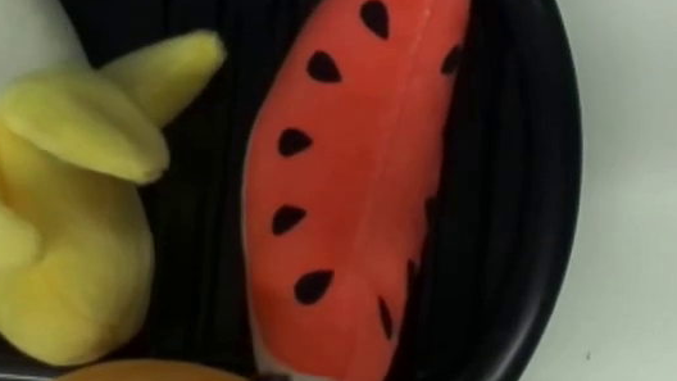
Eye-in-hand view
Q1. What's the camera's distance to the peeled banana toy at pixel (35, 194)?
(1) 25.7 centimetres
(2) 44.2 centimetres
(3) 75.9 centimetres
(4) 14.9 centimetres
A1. (1)

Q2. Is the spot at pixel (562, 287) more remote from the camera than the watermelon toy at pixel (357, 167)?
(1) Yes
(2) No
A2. (1)

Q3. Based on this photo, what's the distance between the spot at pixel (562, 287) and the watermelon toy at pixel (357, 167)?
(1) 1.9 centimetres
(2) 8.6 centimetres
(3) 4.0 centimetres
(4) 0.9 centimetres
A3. (2)

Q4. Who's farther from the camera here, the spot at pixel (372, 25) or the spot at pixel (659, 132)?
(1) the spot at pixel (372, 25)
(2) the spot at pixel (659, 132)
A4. (2)

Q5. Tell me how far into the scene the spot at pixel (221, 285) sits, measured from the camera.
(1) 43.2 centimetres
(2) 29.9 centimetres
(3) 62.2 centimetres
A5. (2)

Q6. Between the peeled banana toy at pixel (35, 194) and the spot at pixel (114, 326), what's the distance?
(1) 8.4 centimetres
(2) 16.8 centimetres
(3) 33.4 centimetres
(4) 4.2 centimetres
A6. (4)

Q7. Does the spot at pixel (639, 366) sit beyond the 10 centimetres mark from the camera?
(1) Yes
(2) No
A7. (1)

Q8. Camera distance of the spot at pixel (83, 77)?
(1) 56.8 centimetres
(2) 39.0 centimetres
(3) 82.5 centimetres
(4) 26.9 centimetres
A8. (4)

